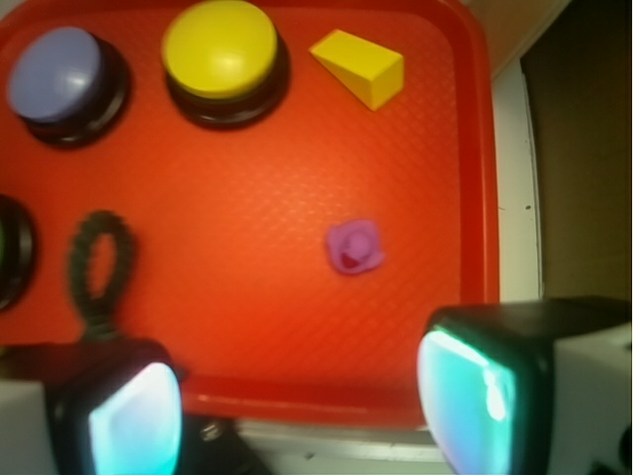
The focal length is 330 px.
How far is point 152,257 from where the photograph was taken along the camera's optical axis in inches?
9.30

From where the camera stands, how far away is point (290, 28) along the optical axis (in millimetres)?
264

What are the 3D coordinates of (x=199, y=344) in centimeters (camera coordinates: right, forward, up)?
(-7.1, 22.7, -7.2)

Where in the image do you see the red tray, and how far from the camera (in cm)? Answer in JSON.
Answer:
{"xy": [297, 129], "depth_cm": 25.2}

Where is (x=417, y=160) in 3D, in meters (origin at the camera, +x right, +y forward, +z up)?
(0.090, 0.249, 0.063)

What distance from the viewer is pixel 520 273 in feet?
0.80

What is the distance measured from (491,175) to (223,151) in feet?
0.64

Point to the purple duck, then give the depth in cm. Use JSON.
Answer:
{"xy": [355, 247], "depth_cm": 23.0}

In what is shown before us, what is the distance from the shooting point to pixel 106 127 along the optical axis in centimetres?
24.5

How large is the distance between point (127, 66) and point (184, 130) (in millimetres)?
76

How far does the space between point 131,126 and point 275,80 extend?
0.12 meters

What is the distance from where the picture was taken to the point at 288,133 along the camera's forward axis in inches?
9.92

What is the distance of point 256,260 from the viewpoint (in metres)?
0.24

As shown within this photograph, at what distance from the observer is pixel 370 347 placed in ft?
0.75

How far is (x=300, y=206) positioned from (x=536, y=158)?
0.20m

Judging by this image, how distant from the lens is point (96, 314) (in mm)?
202
